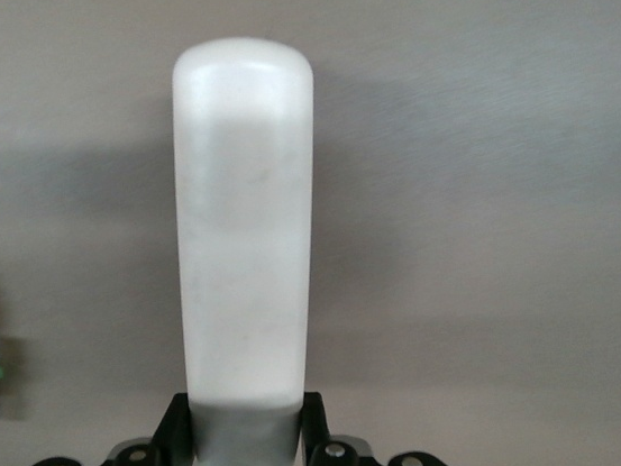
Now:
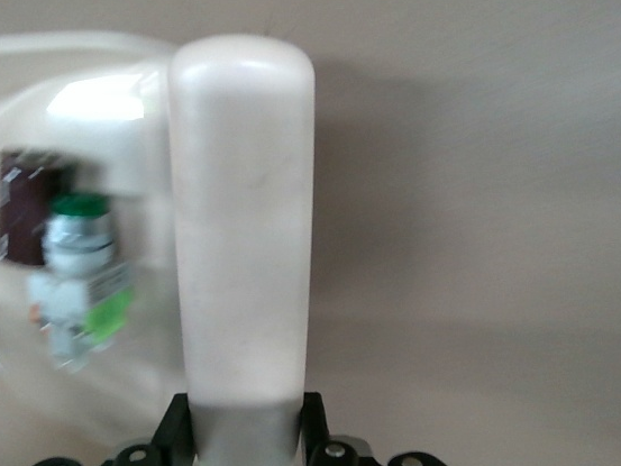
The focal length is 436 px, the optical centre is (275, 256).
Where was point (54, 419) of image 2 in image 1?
out of view
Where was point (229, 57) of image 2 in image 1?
moved
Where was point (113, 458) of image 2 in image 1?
on the gripper
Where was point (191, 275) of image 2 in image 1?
moved
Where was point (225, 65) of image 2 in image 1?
moved
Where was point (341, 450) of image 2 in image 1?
on the gripper
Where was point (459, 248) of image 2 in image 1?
[46, 335]
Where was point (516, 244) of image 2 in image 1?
[87, 329]
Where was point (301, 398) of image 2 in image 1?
on the gripper
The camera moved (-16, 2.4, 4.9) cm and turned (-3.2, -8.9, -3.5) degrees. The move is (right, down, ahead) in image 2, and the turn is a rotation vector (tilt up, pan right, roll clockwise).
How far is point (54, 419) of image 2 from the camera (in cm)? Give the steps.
In image 1: out of view, so can't triangulate
Depth by eye ≈ 26.6 cm
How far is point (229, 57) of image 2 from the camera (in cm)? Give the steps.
In image 1: it moved, so can't triangulate
Depth by eye ≈ 10.7 cm
